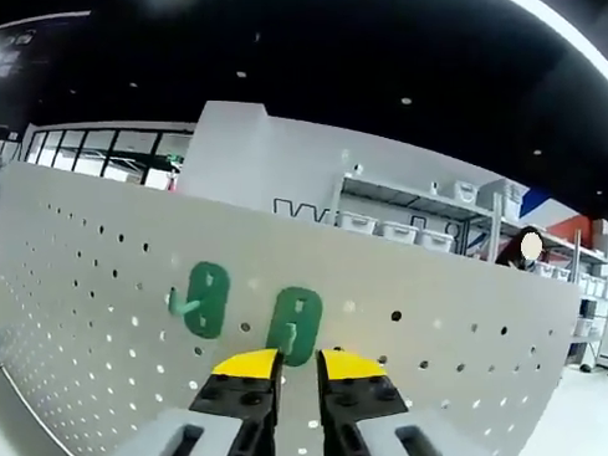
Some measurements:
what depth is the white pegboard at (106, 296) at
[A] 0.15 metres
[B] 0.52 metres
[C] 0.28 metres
A
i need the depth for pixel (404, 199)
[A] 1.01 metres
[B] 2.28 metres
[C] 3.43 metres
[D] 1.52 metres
B
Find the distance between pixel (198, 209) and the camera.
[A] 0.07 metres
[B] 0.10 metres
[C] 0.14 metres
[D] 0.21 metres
C
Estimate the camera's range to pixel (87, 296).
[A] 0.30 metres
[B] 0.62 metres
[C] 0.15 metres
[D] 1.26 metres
C
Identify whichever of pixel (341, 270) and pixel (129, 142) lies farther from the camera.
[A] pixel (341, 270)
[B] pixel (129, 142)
B
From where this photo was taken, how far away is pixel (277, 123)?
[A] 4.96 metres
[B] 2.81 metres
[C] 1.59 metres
B
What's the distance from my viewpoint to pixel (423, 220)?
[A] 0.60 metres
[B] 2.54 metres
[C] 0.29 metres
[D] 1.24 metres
B
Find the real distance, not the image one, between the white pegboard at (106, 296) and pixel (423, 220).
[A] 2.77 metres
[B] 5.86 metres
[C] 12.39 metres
A
